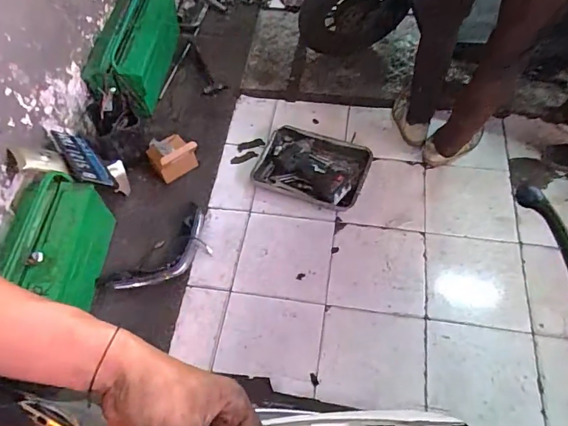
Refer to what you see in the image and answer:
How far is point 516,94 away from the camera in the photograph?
5.243ft

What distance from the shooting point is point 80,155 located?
1418 millimetres

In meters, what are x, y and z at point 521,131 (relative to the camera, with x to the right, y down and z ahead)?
(0.868, -0.297, 1.592)

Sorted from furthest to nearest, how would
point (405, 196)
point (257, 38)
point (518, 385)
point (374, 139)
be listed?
point (257, 38) → point (374, 139) → point (405, 196) → point (518, 385)

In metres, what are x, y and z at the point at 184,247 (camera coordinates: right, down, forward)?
(-0.315, 0.110, 1.387)

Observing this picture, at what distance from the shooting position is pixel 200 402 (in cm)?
31.8

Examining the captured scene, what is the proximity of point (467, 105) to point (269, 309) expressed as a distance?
975 mm

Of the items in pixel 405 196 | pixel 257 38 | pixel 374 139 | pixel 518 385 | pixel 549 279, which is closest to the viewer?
pixel 518 385

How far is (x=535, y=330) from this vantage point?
4.125 feet

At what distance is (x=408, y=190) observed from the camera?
152.8 cm

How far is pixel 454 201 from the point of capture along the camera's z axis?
4.875ft

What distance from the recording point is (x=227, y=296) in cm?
137.4

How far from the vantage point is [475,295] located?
4.340ft

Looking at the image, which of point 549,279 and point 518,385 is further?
point 549,279

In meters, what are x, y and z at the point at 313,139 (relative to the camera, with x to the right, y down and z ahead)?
(0.109, -0.273, 1.616)

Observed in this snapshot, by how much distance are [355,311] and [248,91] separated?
1027 millimetres

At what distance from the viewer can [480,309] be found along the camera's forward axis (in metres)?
1.297

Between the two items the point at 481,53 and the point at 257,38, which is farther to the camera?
the point at 257,38

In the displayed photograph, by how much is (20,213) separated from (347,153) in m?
1.103

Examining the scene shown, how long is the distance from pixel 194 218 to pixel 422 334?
79.0 cm

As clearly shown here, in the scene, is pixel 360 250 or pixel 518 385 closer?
pixel 518 385

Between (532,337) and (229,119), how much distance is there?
4.345ft

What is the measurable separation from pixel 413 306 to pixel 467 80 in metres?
0.833
